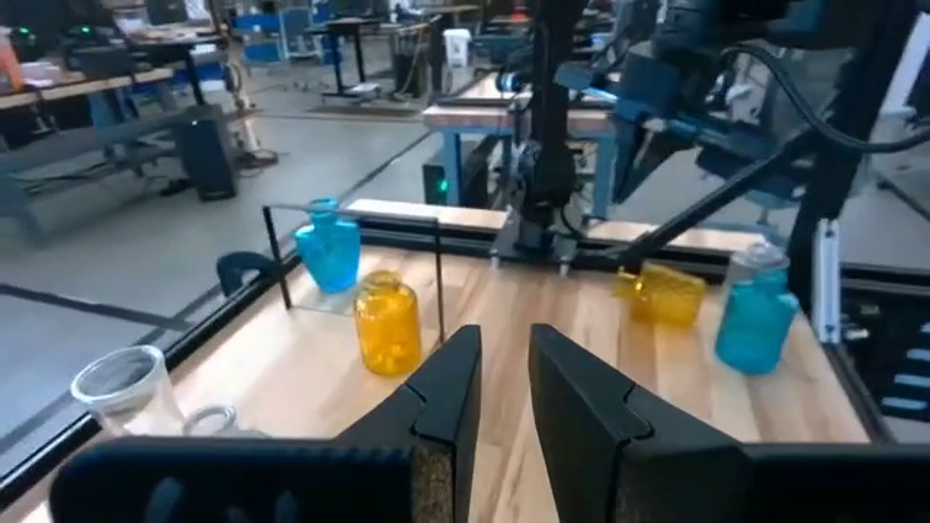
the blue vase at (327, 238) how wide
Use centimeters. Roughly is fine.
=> 8 centimeters
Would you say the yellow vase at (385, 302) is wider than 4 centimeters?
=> Yes
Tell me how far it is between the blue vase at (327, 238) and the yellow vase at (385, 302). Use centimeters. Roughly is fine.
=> 24 centimeters
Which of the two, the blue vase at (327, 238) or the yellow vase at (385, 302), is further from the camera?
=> The blue vase
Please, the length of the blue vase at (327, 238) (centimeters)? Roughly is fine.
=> 13 centimeters
